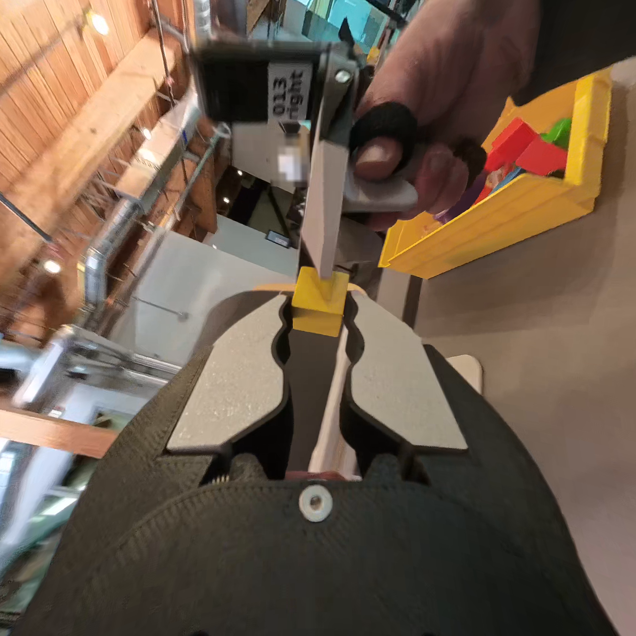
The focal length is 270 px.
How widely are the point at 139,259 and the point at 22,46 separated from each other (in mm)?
2453

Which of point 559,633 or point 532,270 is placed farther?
point 532,270

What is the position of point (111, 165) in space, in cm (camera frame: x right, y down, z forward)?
(-269.6, -199.9, 348.9)

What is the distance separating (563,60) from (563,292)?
213 mm

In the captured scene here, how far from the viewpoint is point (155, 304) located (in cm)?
434.8

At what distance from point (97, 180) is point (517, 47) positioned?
409.5cm

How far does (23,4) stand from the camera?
68.89 inches

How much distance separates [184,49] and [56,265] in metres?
3.29

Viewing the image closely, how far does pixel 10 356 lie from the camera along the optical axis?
2134 mm

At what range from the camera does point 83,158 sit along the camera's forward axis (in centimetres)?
273.7

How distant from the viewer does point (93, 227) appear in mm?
3711

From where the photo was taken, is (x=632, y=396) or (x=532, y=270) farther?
(x=532, y=270)

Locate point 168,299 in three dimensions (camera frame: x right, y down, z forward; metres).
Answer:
(-2.485, -0.300, 4.433)

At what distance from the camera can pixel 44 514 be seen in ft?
10.39

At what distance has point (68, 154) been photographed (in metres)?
2.70

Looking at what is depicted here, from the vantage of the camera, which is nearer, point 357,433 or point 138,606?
point 138,606

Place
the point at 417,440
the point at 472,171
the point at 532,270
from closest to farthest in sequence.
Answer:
the point at 417,440, the point at 472,171, the point at 532,270

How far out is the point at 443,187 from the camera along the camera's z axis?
0.17 metres

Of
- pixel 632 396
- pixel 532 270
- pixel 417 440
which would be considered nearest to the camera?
pixel 417 440

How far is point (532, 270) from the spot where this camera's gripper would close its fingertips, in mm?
318

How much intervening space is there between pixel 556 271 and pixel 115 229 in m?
3.74

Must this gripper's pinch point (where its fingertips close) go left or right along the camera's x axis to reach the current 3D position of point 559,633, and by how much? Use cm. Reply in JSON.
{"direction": "right", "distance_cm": 3.2}

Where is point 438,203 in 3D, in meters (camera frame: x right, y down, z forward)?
(0.079, -0.075, 0.175)

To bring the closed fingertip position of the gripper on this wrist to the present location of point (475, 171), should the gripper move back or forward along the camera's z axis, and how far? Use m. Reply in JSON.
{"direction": "forward", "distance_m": 0.034}

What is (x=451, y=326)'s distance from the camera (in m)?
0.42

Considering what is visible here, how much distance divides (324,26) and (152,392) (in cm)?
710.2

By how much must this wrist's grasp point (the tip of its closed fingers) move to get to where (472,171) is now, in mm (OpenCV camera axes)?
(102, -86, 33)
